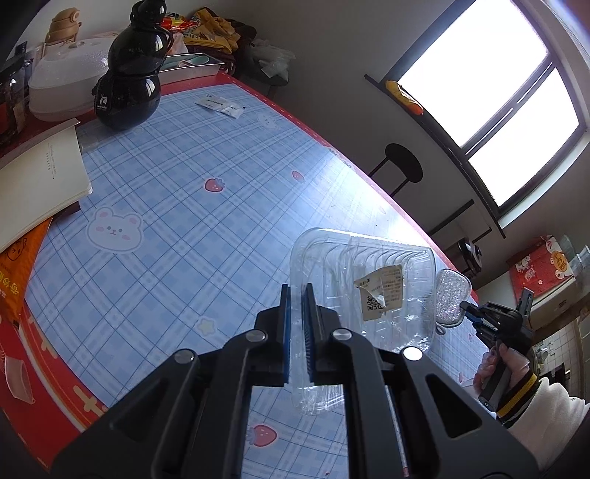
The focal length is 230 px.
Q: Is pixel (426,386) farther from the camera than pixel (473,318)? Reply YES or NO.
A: NO
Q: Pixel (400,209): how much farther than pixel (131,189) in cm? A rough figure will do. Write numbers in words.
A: Thirty-six centimetres
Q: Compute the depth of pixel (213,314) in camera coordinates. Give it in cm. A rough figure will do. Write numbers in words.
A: Twenty centimetres
